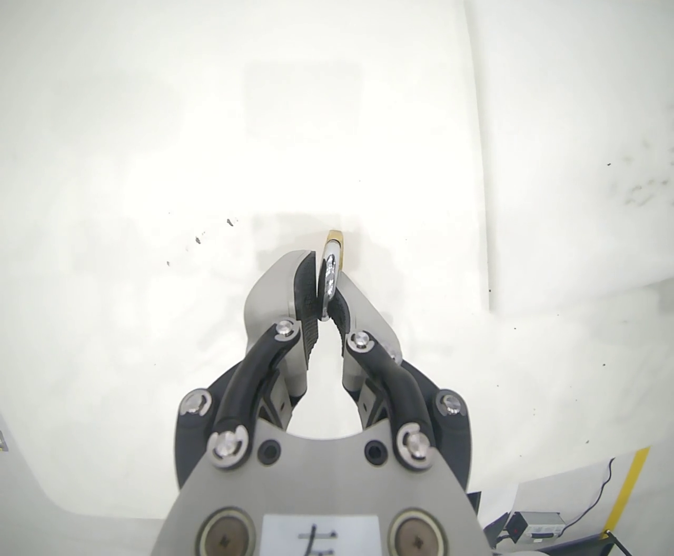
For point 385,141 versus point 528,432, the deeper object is point 528,432.
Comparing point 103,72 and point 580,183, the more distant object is point 580,183.
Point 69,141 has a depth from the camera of 14 cm.
